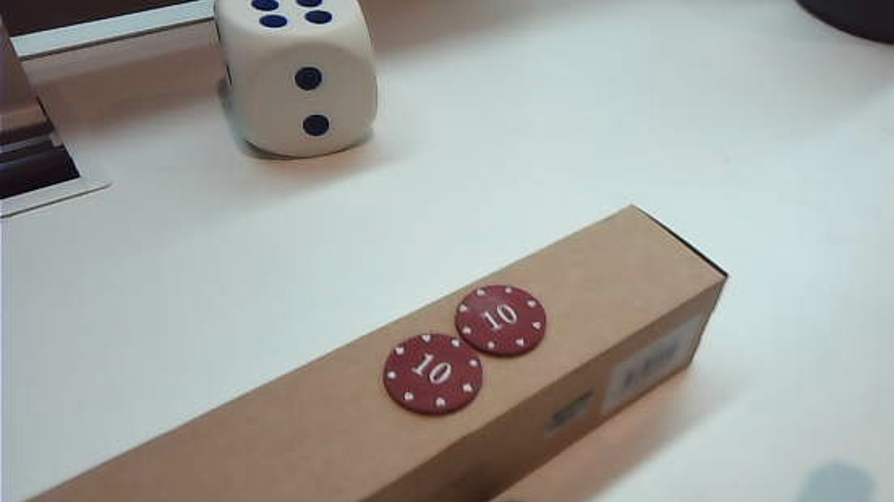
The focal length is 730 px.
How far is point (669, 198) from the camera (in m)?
0.48
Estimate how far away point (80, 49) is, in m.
0.52
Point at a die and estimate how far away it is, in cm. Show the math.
Position in the image: (295, 62)
Edges: (224, 71), (374, 58)
Span in pixels = √((374 - 224)² + (71 - 58)²) = 151 px
Actual span ≈ 8.6 cm
Distance = focal length · actual span / span in pixels = 730 · 8.6 / 151 = 41.6 cm
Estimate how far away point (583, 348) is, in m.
0.31
